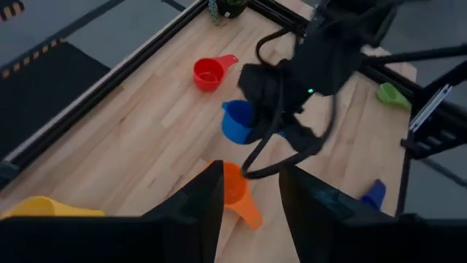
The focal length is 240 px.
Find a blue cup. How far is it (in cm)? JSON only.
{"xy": [237, 108], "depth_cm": 42.3}
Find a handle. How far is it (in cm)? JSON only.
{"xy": [228, 59], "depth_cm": 61.0}
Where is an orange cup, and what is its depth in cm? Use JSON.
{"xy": [238, 203], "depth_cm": 44.0}
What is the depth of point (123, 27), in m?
1.836
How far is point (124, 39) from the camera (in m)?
1.782
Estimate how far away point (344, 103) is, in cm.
69.5
